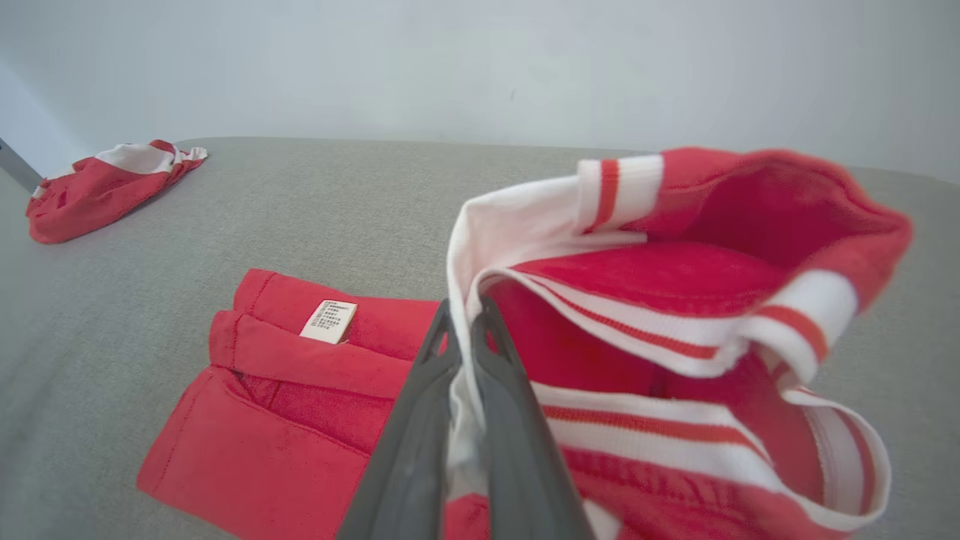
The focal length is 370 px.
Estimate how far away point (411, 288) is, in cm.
27.3
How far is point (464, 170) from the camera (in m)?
0.377
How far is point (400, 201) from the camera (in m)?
0.347
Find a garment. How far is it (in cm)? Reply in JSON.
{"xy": [81, 199], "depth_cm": 36.7}
